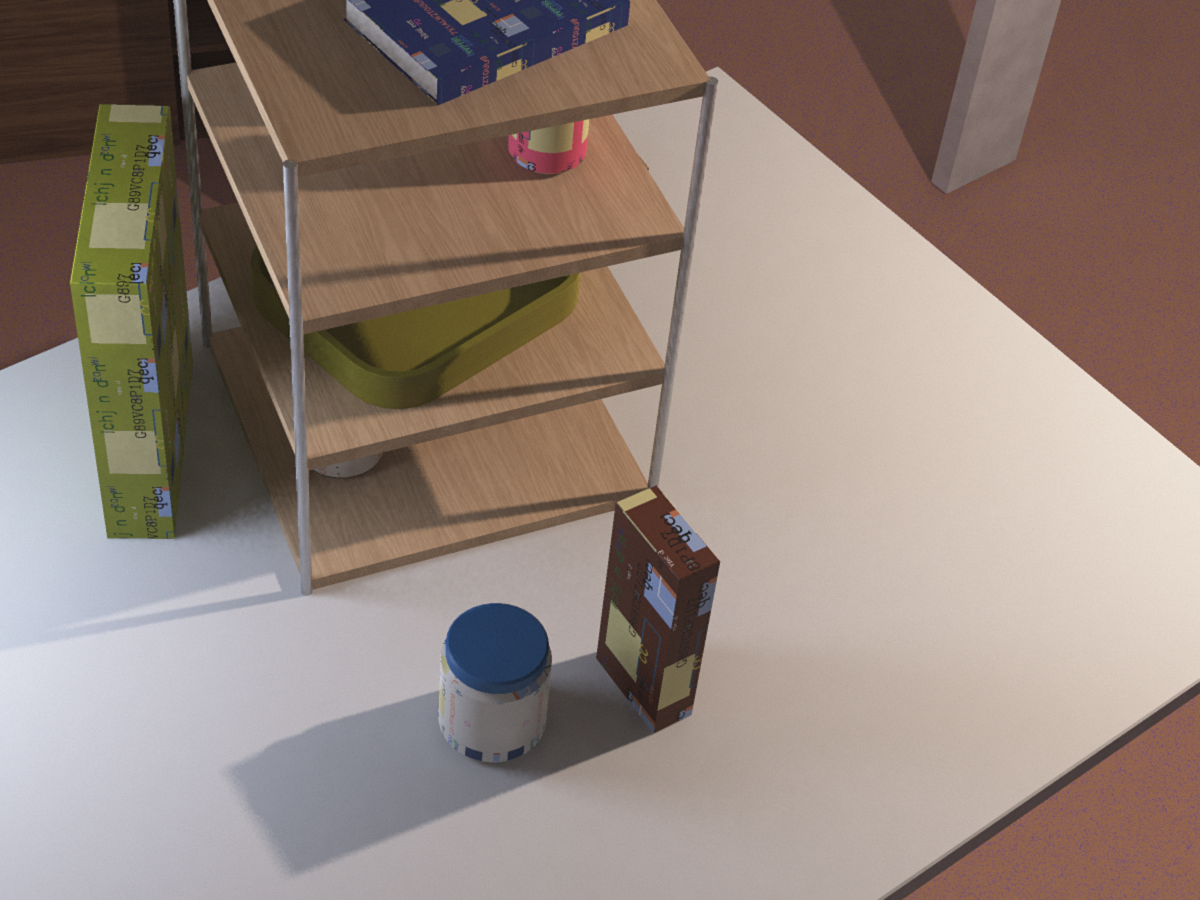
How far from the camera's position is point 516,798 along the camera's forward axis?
166.6cm

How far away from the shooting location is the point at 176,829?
1.623 m

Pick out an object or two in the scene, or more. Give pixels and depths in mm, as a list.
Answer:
- box (134, 320): 1622 mm

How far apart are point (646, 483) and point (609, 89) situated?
459mm

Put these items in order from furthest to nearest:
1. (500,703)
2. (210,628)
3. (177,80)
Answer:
(177,80), (210,628), (500,703)

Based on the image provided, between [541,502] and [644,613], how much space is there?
24.2cm

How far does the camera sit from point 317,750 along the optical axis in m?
1.682

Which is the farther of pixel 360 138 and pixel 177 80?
pixel 177 80

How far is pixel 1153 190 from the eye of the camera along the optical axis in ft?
11.975

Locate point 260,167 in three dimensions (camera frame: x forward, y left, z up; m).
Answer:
(1.670, 0.267, 0.222)

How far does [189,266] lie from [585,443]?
158.8 cm

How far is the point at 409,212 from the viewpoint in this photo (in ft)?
5.406

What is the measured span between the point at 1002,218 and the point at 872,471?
1.741m

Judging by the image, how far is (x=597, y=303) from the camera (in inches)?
71.43

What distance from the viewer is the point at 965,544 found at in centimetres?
188.1

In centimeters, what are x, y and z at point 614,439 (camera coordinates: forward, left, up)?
(191.5, -1.3, 0.9)

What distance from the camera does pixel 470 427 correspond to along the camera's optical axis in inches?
67.64

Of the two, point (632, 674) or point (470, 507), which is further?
point (470, 507)
